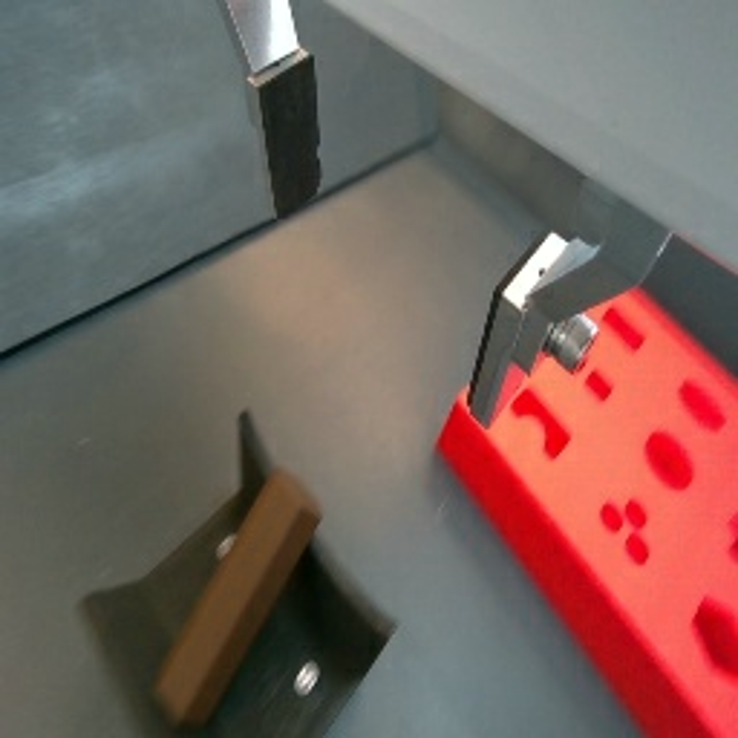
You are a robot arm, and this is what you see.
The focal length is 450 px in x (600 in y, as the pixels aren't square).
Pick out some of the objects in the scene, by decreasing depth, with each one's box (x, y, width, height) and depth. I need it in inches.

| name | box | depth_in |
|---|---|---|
| red shape sorter block | [438, 291, 300, 447] | 12.3 |
| brown wooden block | [156, 473, 164, 253] | 8.6 |

